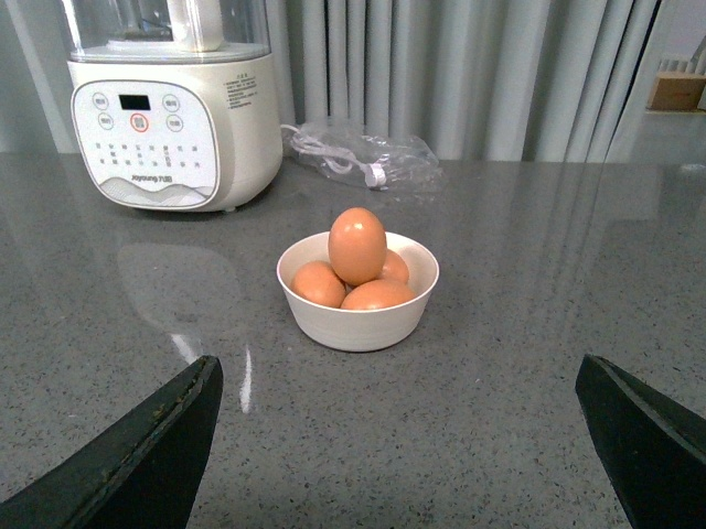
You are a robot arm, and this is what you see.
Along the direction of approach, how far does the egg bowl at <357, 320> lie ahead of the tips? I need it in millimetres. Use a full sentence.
For the fingertips to be even with the egg bowl at <357, 320>, the arm must advance 148 mm.
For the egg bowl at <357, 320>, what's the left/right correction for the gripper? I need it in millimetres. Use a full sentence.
Measured sideways from the fingers, the position of the egg bowl at <357, 320> is 6 mm to the left.
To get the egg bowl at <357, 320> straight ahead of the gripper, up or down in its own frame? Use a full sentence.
In gripper coordinates, the vertical direction toward the egg bowl at <357, 320> is down.
